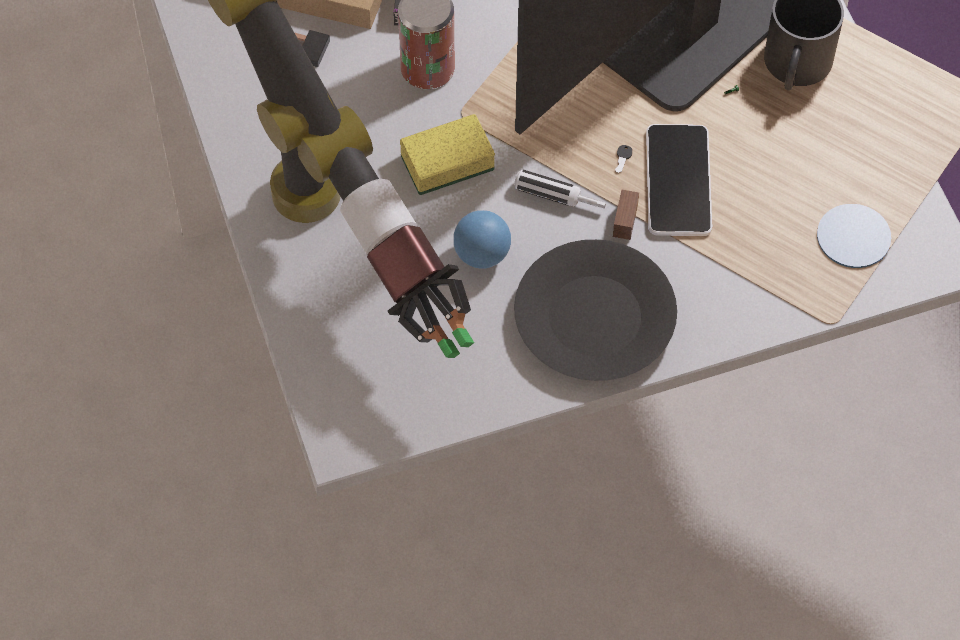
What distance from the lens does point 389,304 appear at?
2.60 meters

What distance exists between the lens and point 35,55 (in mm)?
3747

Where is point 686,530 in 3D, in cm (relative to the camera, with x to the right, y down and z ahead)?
(30.2, 30.8, 332.7)

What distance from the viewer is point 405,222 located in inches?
98.02

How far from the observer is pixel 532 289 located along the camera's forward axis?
259.8 cm

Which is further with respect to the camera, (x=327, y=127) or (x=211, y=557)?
(x=211, y=557)

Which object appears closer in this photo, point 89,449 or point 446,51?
point 446,51

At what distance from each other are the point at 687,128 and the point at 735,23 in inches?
6.61

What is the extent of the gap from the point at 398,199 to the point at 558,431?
97.0 cm

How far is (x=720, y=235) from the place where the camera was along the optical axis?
8.690 feet

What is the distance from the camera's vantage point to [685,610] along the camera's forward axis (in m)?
3.27

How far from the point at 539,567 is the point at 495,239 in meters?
0.85

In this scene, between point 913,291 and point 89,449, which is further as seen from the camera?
point 89,449

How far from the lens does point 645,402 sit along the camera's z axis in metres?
3.43

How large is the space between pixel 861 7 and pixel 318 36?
1171 mm

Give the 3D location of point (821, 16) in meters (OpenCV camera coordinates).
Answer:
(0.413, -0.367, 2.753)

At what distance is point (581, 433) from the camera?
134.04 inches
